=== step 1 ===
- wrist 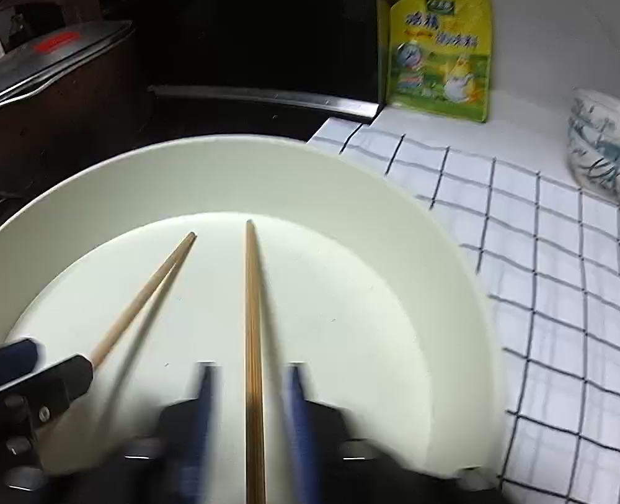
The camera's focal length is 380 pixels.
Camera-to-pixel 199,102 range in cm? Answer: 49.5 cm.
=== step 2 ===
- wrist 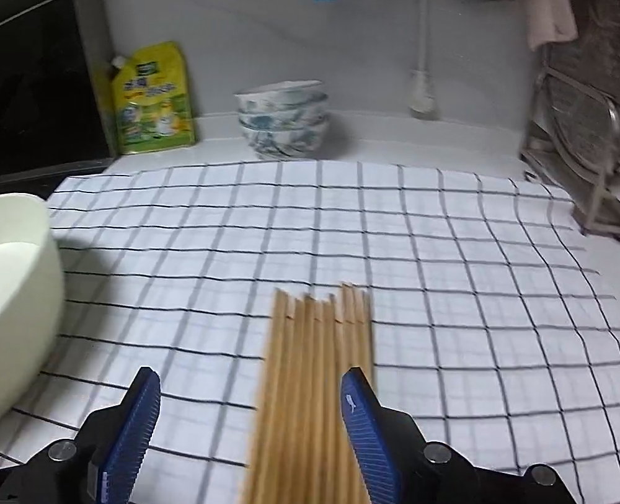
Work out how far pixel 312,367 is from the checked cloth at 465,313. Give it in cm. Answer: 13.4 cm.
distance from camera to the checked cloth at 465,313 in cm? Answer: 28.3 cm.
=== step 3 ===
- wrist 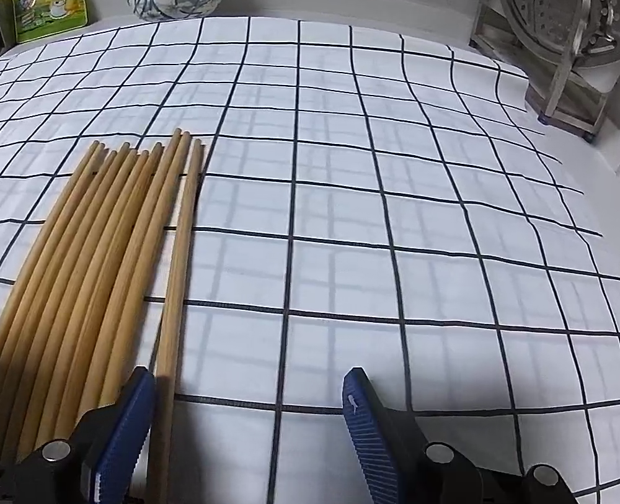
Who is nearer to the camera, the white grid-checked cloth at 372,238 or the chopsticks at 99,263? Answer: The chopsticks.
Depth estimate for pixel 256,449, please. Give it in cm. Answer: 10.8 cm.
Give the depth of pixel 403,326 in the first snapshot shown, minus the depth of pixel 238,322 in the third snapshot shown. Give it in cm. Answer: 5.7 cm.
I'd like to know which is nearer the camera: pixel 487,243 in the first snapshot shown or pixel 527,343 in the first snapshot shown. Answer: Pixel 527,343 in the first snapshot shown.
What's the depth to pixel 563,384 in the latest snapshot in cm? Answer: 13.5 cm.
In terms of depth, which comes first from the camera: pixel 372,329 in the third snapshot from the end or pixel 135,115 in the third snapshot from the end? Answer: Pixel 372,329 in the third snapshot from the end.
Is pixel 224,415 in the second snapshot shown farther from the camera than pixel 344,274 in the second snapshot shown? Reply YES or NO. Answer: NO.
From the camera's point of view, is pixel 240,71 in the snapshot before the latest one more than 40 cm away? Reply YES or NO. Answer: YES.
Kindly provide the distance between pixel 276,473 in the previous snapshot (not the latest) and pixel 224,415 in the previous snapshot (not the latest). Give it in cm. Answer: 5.1 cm.
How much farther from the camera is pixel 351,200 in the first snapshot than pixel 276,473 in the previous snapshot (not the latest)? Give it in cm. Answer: 3.3 cm.
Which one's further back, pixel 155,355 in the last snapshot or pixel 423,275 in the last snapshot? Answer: Pixel 423,275 in the last snapshot.
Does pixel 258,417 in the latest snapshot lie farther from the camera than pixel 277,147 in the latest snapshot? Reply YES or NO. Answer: NO.
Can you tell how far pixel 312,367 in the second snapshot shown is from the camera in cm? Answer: 23.8 cm.
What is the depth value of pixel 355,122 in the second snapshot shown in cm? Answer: 55.5 cm.
